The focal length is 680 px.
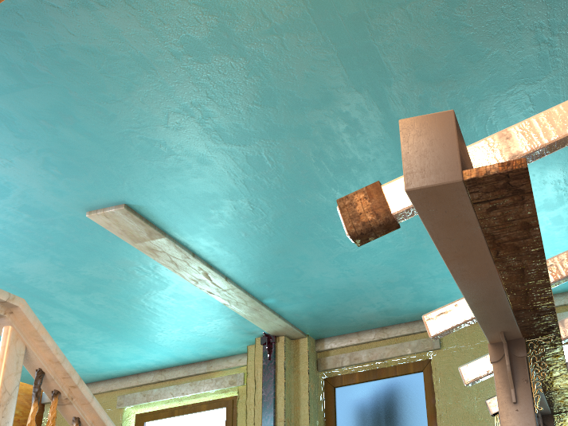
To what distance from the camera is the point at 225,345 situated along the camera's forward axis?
9.58 m

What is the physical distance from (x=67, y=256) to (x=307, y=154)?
275cm

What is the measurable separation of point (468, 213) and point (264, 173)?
382cm

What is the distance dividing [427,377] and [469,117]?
4730mm

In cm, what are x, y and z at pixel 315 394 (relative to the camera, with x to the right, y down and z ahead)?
(45, 242, 920)

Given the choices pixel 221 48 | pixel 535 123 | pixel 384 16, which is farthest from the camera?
pixel 221 48

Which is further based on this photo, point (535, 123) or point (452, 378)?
point (452, 378)

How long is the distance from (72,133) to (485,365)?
131 inches

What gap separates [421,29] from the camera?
432 centimetres

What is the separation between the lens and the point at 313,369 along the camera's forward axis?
9.26 meters

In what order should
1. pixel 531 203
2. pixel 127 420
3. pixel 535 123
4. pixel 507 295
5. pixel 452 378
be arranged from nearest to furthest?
pixel 531 203
pixel 535 123
pixel 507 295
pixel 452 378
pixel 127 420

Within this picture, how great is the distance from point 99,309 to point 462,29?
549 cm

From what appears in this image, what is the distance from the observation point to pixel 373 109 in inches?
199

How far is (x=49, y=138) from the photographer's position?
5476mm

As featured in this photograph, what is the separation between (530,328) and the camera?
3120 mm

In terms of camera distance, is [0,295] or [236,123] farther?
[236,123]

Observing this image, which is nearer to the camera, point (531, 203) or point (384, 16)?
point (531, 203)

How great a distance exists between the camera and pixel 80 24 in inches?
176

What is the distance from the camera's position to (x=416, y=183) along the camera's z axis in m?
1.98

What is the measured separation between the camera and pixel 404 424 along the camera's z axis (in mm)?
8696

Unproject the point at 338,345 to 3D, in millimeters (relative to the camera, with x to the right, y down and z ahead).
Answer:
(757, 1806, 9344)

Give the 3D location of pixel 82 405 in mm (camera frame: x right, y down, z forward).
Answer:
(-1221, 1250, 4868)

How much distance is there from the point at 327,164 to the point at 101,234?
2237 mm
